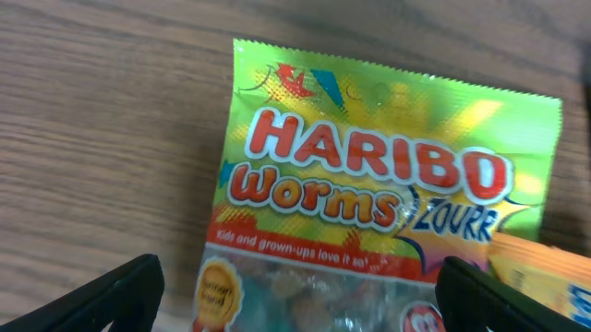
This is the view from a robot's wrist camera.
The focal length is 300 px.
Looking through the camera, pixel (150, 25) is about 0.152 meters away.
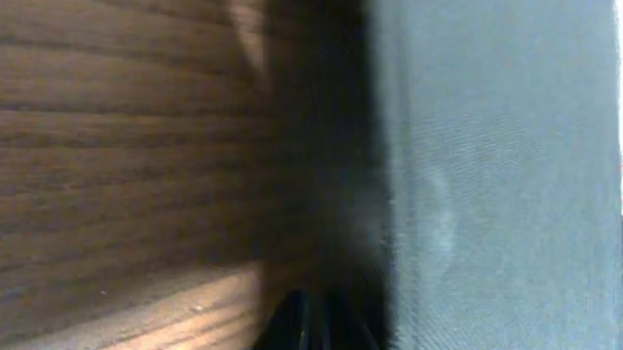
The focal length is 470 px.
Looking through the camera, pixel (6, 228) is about 0.065 meters away.
